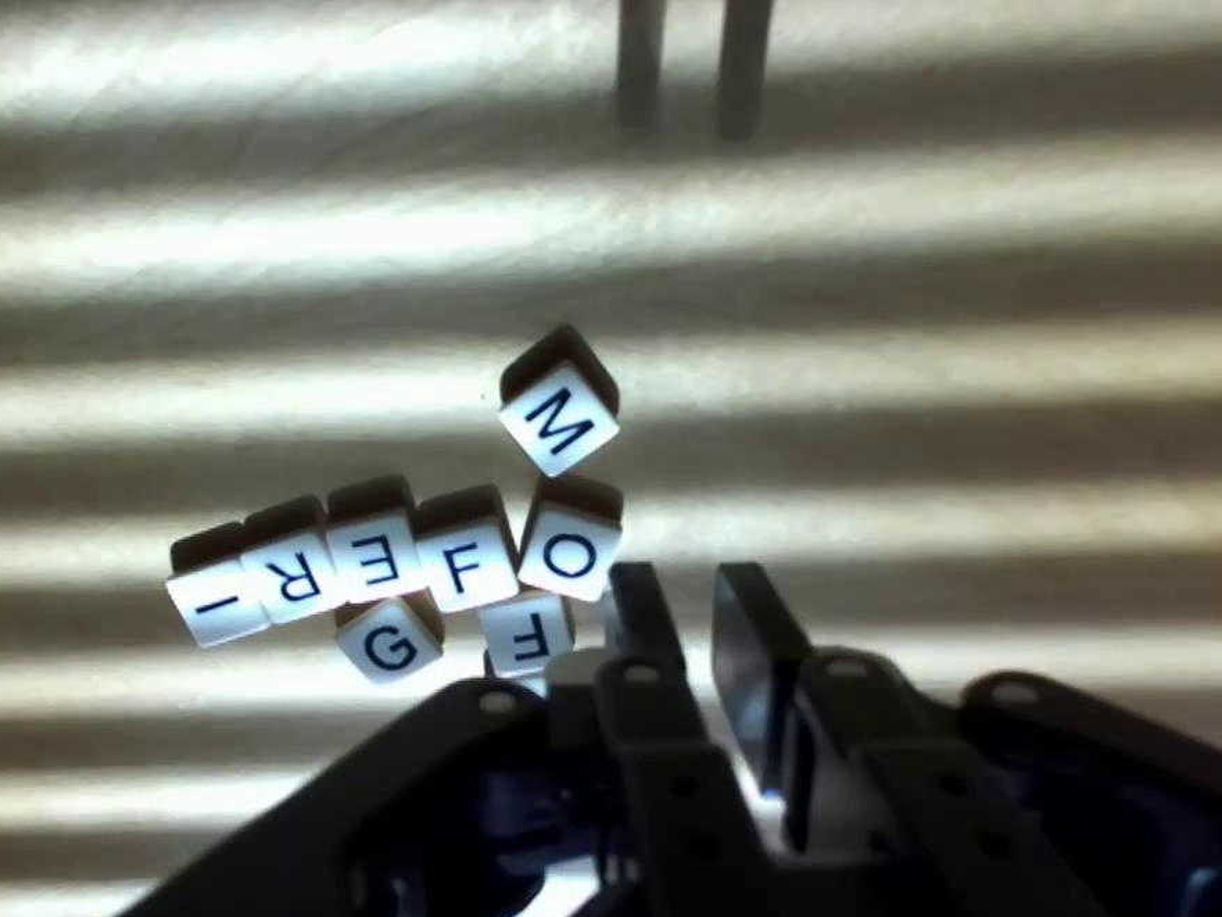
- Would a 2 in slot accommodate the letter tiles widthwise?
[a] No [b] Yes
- [b] Yes
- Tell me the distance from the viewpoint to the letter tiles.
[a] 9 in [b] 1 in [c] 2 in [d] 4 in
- [a] 9 in
